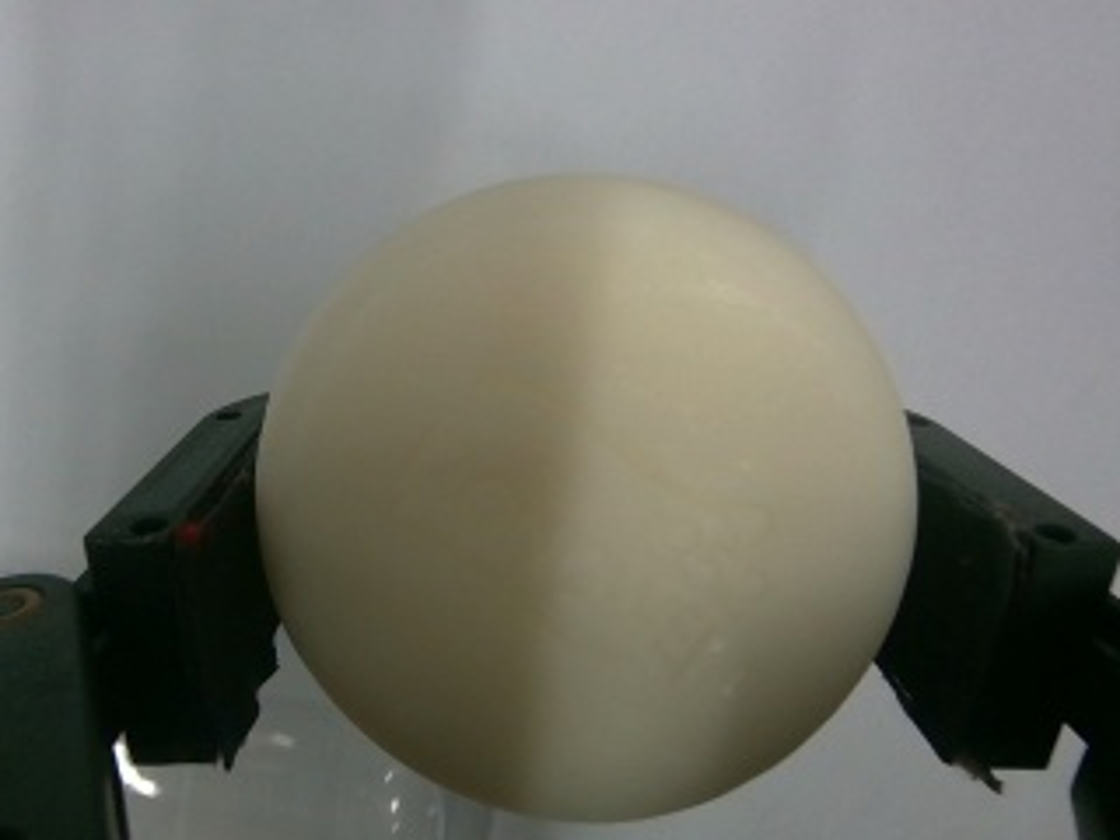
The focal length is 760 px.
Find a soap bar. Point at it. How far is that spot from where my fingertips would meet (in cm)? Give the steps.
Where the fingertips would meet: at (559, 463), depth ≈ 11.2 cm
Soap bar: at (589, 488), depth ≈ 6.5 cm
Forward = object depth − fingertip depth = 6.5 − 11.2 = -4.7 cm
Right of the fingertips ≈ -0.2 cm
Down from the fingertips ≈ -0.1 cm
Total distance = √(forward² + right² + down²) = √((-4.7)² + (-0.2)² + (-0.1)²) = 4.7 cm
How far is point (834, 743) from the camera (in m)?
0.143
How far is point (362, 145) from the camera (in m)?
0.130
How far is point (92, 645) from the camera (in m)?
0.067
